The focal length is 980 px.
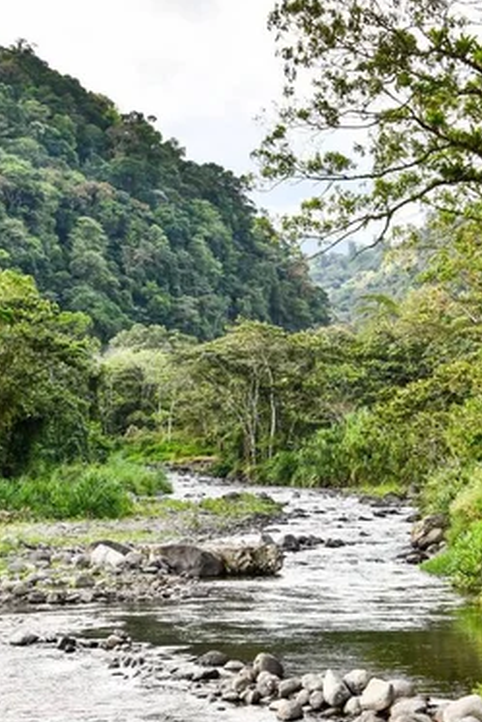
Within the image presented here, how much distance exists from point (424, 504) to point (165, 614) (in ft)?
58.5

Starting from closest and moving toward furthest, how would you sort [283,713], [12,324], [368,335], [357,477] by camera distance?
[283,713] → [12,324] → [357,477] → [368,335]

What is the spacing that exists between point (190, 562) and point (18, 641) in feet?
24.8

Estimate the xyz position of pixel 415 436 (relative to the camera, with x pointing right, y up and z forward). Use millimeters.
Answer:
(5533, -2413, 31387)

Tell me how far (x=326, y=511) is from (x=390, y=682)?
26.2m

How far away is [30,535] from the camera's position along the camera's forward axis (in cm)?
2378

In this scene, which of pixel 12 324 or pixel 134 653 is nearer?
pixel 134 653

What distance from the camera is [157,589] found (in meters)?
17.9

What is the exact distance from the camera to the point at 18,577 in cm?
1860

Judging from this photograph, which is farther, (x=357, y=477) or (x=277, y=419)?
(x=277, y=419)

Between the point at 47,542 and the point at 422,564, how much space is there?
866 centimetres

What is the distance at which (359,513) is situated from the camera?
34.4 metres

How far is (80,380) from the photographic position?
39.2 meters

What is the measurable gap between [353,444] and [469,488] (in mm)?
24313

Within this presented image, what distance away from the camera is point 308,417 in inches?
2295

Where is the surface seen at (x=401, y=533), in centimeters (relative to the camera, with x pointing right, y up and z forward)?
(460, -495, 2818)

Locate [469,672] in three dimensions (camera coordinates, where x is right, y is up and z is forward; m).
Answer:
(2.57, -3.51, 11.04)

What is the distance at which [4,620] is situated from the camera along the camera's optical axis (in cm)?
1486

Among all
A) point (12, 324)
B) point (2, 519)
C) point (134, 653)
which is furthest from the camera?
point (12, 324)

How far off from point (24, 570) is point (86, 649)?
6903 millimetres

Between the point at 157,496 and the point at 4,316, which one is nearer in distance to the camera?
the point at 4,316

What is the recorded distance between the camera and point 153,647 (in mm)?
12747

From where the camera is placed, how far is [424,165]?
1320 cm
